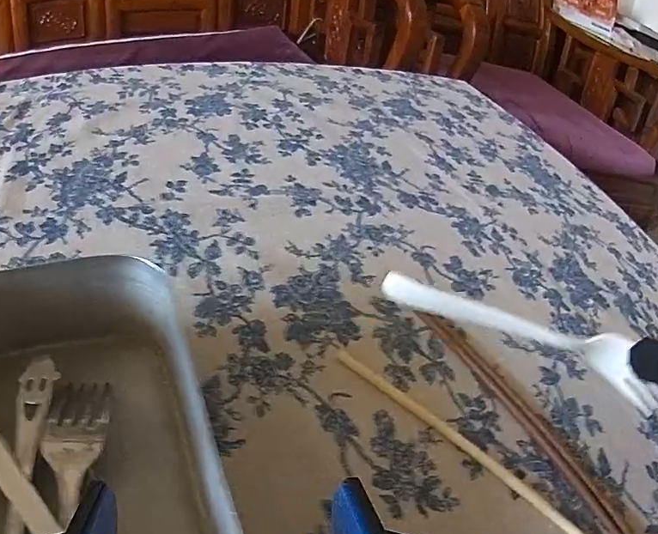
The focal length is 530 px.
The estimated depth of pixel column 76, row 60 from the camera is 93.6 centimeters.
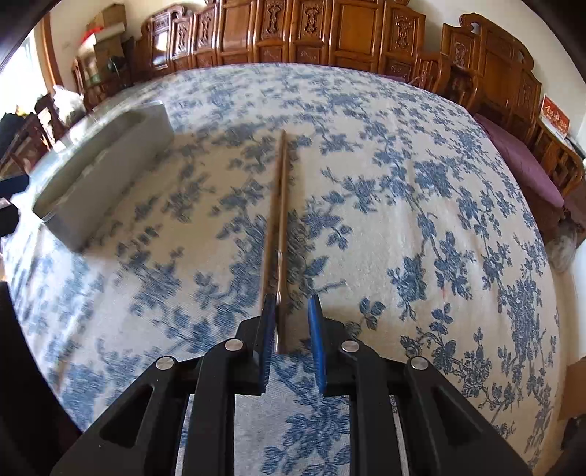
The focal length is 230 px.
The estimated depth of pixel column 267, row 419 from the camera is 9.4 centimeters.
